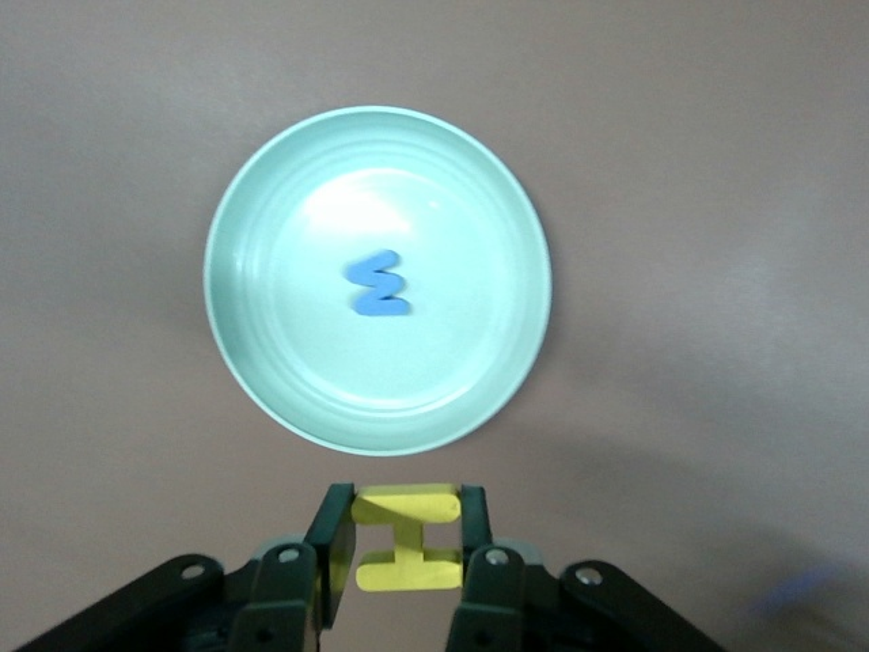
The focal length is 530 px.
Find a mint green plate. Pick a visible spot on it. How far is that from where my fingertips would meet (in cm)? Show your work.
Where the fingertips would meet: at (405, 530), depth ≈ 16.4 cm
Mint green plate: at (382, 197), depth ≈ 31.2 cm
Ahead = object depth − fingertip depth = 31.2 − 16.4 = 14.8 cm
Right of the fingertips ≈ -2.3 cm
Down from the fingertips ≈ -14.2 cm
Total distance = √(ahead² + right² + down²) = √(14.8² + (-2.3)² + (-14.2)²) = 20.6 cm
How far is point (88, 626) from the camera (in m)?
0.09
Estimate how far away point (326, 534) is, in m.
0.13
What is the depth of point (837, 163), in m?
0.30
